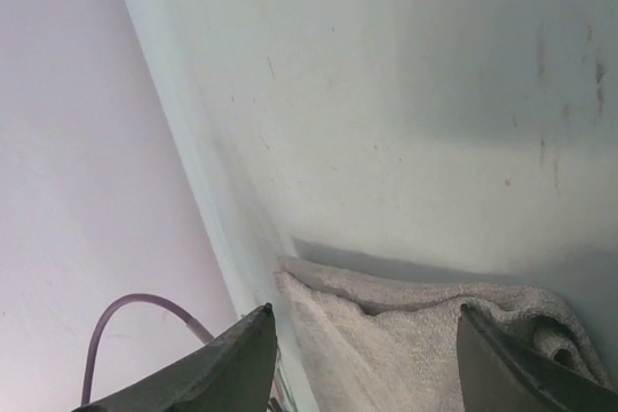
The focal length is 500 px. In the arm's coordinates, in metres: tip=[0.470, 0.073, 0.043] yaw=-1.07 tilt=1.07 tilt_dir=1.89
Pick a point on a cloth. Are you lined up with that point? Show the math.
Cloth: pixel (375, 325)
Where the gripper would land if it went straight down: (447, 278)
Offset right in the picture ≈ -0.030 m
Offset up in the picture ≈ -0.049 m
Picture right, in the arm's axes = (cos(yaw), sin(yaw)) = (cos(-1.07), sin(-1.07)) = (0.480, -0.877)
Picture up, in the arm's axes = (-sin(yaw), cos(yaw)) = (0.877, 0.480)
Move = offset right * picture right + offset up * picture up = -0.030 * (0.480, -0.877) + (-0.049) * (0.877, 0.480) = (-0.057, 0.003) m
New position = tip + move = (0.470, 0.073) + (-0.057, 0.003) = (0.413, 0.076) m
Distance to move = sqrt((-0.057)^2 + 0.003^2) = 0.057 m
Lined up (within 0.02 m)? 0.057 >= 0.02, so no
